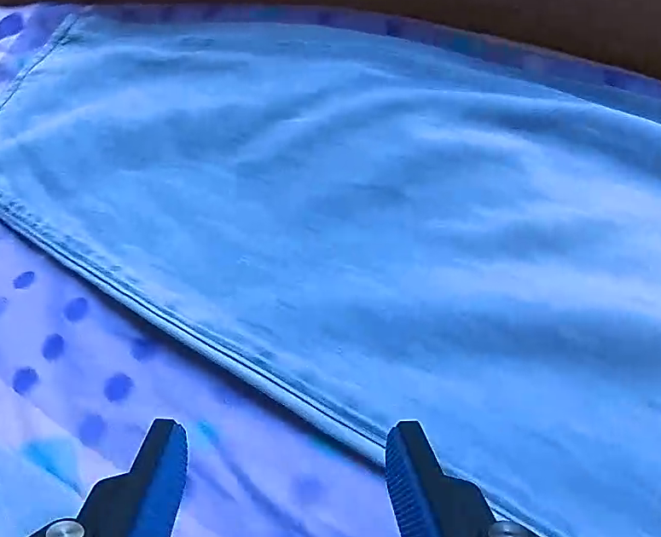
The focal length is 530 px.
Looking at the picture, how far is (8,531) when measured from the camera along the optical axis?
15.7cm

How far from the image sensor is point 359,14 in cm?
31.0

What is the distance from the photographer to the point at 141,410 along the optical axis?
0.193 m

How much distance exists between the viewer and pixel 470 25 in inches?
11.48

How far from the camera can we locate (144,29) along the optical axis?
0.356 metres

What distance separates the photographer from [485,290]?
191 mm

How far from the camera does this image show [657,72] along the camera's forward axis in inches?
10.05

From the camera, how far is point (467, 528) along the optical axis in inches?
3.13

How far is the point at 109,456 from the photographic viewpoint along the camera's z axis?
0.599 feet
